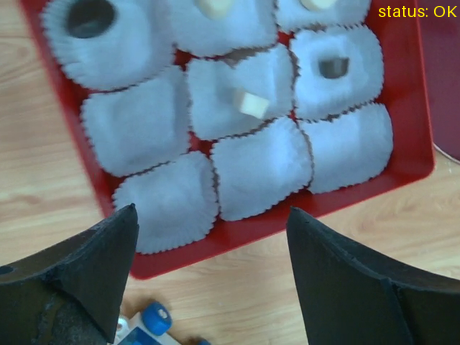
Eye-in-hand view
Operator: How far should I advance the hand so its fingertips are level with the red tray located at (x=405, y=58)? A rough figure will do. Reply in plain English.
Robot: About 14 centimetres, forward only.
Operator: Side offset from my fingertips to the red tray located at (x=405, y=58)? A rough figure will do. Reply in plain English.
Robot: 15 centimetres to the right, roughly.
